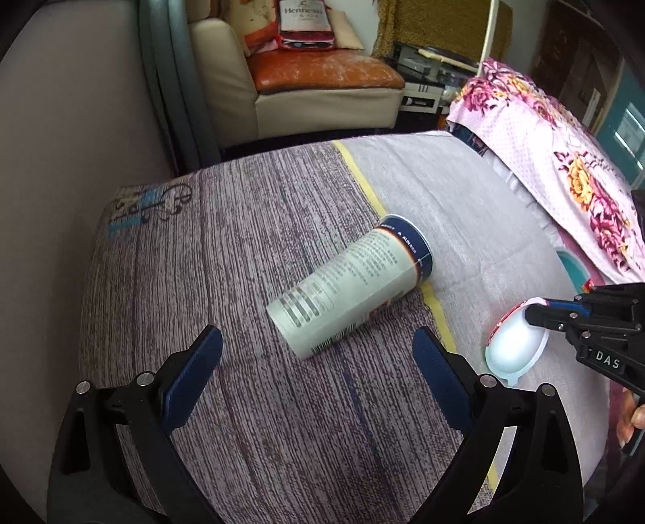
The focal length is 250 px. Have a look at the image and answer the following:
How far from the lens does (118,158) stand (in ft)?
1.325

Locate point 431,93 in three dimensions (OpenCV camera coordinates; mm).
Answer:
(680, -994, 1090)

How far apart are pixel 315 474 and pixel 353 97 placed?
1065 mm

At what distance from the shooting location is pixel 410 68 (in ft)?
3.765

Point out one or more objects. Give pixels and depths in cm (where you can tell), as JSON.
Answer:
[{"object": "orange cushion", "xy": [322, 77], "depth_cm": 72.8}, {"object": "pink floral quilt", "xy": [564, 161]}, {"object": "wall", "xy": [61, 140]}, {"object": "tall paper cup", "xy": [348, 286], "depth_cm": 14.3}]

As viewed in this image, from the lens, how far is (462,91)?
53.8 centimetres

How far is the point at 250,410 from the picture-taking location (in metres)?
0.143

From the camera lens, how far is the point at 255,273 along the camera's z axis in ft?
0.645

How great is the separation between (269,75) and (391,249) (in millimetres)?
883

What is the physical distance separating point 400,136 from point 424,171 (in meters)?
0.083

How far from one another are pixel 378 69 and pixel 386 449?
116.4 cm

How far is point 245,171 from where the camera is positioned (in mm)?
258

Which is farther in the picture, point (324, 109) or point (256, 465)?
point (324, 109)

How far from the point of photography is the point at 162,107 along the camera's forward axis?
605 millimetres

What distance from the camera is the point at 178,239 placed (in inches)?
8.36

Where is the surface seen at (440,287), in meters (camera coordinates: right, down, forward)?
(0.107, 0.021, 0.194)

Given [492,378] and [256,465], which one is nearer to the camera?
[492,378]
